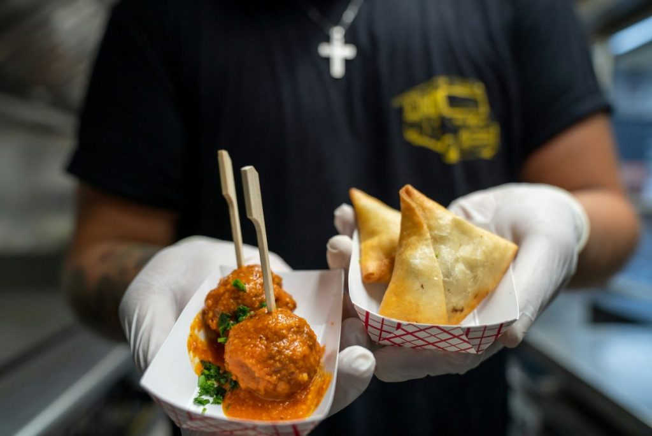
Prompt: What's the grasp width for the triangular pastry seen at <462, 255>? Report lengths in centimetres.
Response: 8.5

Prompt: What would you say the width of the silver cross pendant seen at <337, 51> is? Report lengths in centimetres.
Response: 3.3

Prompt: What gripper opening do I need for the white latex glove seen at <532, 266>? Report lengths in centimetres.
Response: 9.4

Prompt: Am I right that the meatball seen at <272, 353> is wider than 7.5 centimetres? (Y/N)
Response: N

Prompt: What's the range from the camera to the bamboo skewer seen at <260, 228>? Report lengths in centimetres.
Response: 24.6

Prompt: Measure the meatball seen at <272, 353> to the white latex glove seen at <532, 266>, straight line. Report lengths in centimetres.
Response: 17.2

